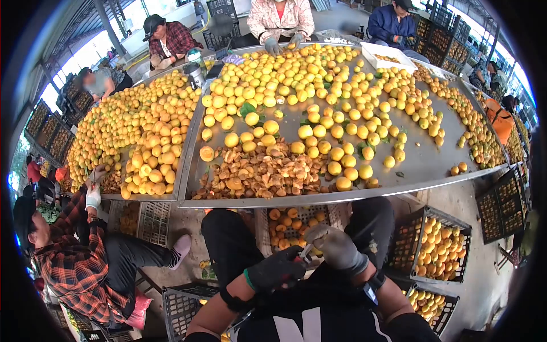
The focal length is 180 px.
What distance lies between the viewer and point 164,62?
887 mm

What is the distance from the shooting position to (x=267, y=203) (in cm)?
48.6

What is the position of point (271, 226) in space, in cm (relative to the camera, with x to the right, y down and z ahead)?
(-2.9, 27.7, 85.0)

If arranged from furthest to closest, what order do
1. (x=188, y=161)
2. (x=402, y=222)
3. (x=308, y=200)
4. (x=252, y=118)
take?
(x=402, y=222) > (x=252, y=118) > (x=188, y=161) > (x=308, y=200)

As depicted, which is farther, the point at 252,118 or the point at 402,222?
the point at 402,222

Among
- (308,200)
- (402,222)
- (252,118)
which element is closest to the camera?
(308,200)

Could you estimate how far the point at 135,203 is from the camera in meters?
0.742

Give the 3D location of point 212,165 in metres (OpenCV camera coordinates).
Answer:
(-0.233, -0.019, 0.602)

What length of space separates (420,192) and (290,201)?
95.5 centimetres

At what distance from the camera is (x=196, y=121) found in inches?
25.26

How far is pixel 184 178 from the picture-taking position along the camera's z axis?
53.6 centimetres

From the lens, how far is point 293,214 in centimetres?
87.2

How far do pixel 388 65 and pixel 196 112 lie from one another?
3.652ft

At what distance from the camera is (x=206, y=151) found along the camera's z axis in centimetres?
57.6

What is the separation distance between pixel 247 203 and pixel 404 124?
0.760 m

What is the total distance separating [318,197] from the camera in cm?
48.2

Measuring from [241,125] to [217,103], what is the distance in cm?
14.2

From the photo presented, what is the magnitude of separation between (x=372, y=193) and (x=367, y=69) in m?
0.831

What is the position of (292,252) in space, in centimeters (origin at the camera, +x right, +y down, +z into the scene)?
(3.2, 17.0, 33.8)

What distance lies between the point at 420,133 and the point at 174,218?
1405 millimetres

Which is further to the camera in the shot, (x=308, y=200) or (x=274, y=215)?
(x=274, y=215)

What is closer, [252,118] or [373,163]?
[373,163]

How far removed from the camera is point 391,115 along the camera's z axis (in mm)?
673
